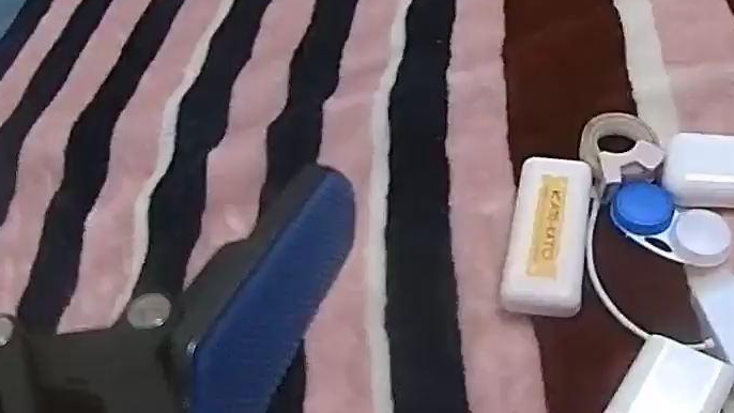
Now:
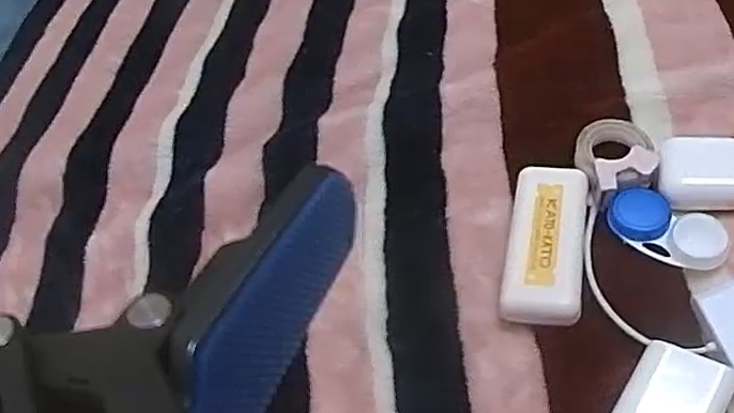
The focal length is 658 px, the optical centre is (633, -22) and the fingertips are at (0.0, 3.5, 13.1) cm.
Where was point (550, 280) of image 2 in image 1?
[552, 272]
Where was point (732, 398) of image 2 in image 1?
[728, 395]
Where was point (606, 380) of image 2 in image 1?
[603, 373]
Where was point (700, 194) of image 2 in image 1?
[704, 190]
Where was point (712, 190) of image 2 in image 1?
[716, 188]
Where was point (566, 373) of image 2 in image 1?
[564, 366]
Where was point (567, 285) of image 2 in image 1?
[568, 277]
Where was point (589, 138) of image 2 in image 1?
[594, 131]
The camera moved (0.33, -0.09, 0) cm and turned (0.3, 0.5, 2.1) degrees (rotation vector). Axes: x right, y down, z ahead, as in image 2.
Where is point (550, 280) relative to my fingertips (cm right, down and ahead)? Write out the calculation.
Match in image 1: (552, 272)
Lens distortion: too large to triangulate
Depth by eye ≈ 26.6 cm
Right of the camera ≈ -3.6 cm
Down from the camera ≈ 13.3 cm
From the fingertips = (right, down, depth) − fingertips = (-3.6, 13.3, 26.6) − (0.0, 3.5, 13.1) = (-3.6, 9.8, 13.5) cm
If I closed now, would that point be between the fingertips? no
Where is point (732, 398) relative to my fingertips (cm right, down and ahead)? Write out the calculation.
Match in image 1: (728, 395)
Lens distortion: too large to triangulate
Depth by eye ≈ 23.2 cm
Right of the camera ≈ 4.1 cm
Down from the camera ≈ 17.5 cm
From the fingertips = (right, down, depth) − fingertips = (4.1, 17.5, 23.2) − (0.0, 3.5, 13.1) = (4.1, 14.0, 10.1) cm
If I closed now, would that point be between the fingertips? no
